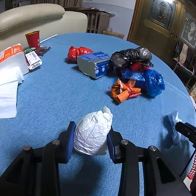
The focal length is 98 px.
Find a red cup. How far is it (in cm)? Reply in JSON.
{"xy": [33, 39], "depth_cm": 30.0}
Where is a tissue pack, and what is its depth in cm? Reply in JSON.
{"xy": [10, 59], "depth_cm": 16.5}
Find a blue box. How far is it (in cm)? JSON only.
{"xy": [94, 64], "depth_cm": 20.9}
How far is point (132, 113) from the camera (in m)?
0.18
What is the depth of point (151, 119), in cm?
17.5
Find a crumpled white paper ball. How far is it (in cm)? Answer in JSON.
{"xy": [93, 133], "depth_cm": 9.2}
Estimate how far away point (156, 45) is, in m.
1.71
